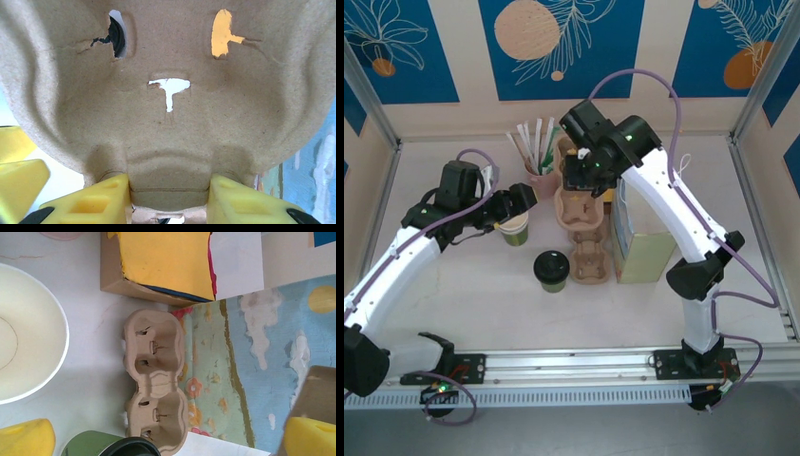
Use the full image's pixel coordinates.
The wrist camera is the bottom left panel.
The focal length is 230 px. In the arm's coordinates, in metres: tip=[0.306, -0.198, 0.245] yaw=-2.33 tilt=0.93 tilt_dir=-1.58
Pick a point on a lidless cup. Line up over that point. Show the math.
Lidless cup: at (12, 351)
Spot straight below the gripper: (25, 395)
Offset right in the picture ≈ -0.019 m
Offset up in the picture ≈ 0.047 m
Picture right, in the arm's axes = (cos(yaw), sin(yaw)) = (cos(-2.33), sin(-2.33)) = (-0.688, -0.725)
Picture up, in the arm's axes = (-sin(yaw), cos(yaw)) = (0.725, -0.688)
Move = offset right × picture right + offset up × picture up = -0.019 × (-0.688, -0.725) + 0.047 × (0.725, -0.688) = (0.047, -0.019) m
Target = tip + move = (0.306, -0.198) + (0.047, -0.019) = (0.353, -0.217) m
Distance to move = √(0.047² + (-0.019)²) = 0.051 m
Lined up to begin with (within 0.02 m)? 0.051 ≥ 0.02, so no
